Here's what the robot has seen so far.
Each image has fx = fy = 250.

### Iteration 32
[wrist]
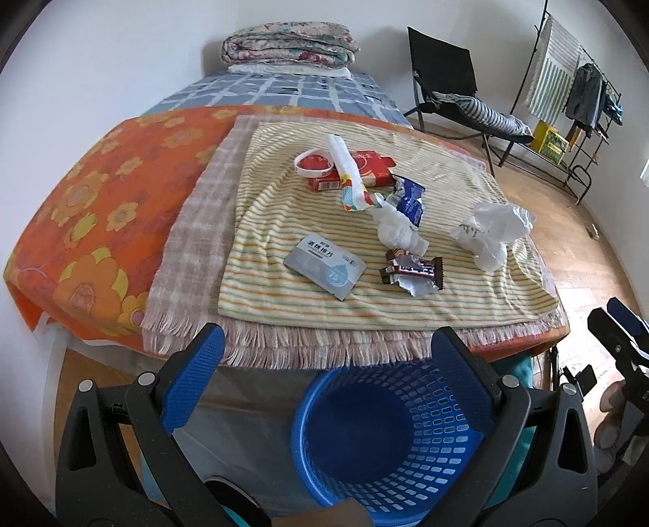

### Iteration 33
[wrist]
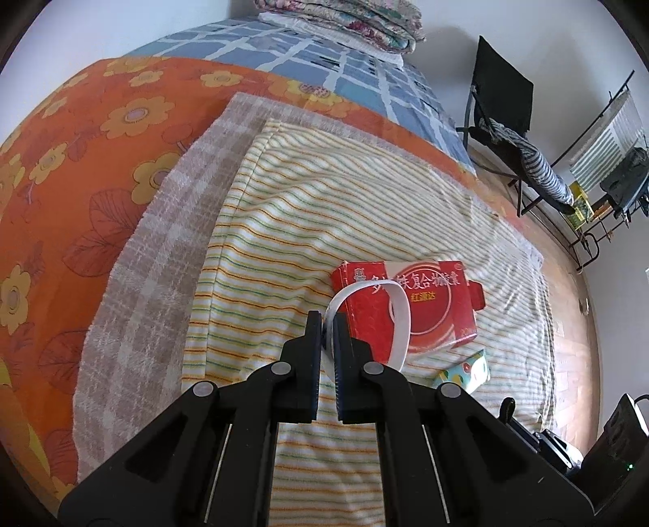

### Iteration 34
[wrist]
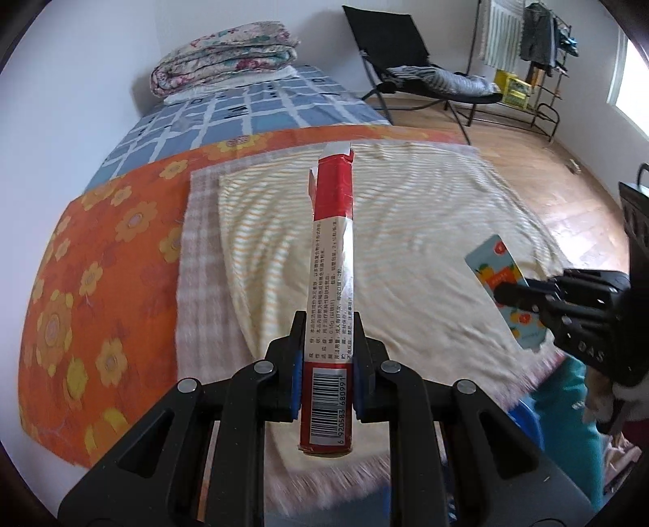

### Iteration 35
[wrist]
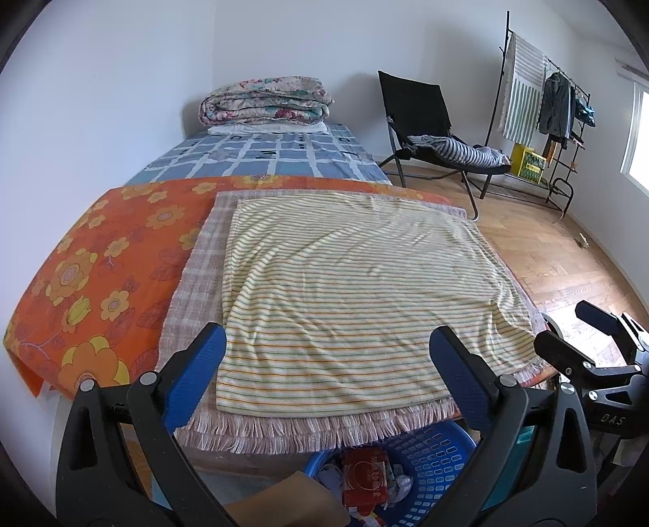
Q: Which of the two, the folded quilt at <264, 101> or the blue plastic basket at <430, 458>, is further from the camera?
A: folded quilt
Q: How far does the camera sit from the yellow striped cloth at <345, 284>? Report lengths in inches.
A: 14.7
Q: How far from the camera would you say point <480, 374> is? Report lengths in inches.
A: 2.6
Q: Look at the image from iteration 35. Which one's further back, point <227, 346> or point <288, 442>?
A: point <227, 346>
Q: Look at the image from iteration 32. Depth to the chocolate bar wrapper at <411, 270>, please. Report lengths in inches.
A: 10.8
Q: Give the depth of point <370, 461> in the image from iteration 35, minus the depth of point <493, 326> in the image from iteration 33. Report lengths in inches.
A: 4.8
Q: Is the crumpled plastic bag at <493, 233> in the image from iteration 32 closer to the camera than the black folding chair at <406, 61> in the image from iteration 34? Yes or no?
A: Yes.
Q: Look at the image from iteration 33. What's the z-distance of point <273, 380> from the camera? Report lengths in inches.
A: 2.8
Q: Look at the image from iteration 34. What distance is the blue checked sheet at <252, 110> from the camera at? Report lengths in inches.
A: 27.9
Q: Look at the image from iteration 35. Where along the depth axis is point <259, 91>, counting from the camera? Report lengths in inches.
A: 42.2
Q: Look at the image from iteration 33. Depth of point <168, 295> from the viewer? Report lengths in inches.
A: 5.6
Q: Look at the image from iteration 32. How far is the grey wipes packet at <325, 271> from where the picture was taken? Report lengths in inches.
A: 10.6
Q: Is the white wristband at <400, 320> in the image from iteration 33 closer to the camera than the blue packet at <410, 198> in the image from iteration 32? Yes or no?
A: Yes.
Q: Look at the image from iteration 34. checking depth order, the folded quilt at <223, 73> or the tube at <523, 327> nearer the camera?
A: tube
